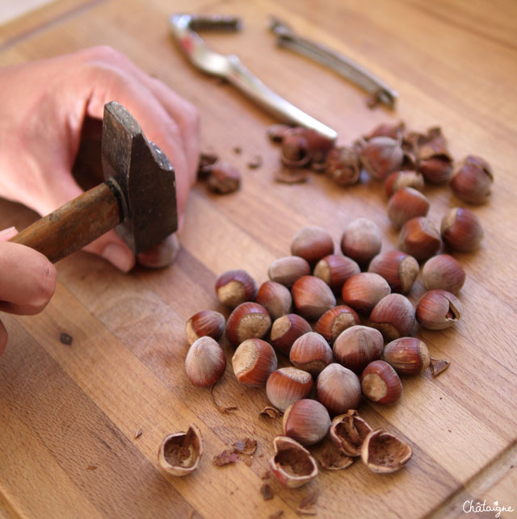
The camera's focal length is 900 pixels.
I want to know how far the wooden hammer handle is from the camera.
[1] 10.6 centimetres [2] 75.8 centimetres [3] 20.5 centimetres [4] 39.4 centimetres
[4]
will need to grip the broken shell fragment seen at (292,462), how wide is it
1.7 centimetres.
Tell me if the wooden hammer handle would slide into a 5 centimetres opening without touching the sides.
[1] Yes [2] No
[1]
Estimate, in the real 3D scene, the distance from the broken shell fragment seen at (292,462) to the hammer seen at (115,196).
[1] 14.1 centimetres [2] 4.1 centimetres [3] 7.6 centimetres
[1]
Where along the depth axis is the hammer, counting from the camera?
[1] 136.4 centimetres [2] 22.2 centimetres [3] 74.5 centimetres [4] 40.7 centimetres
[4]
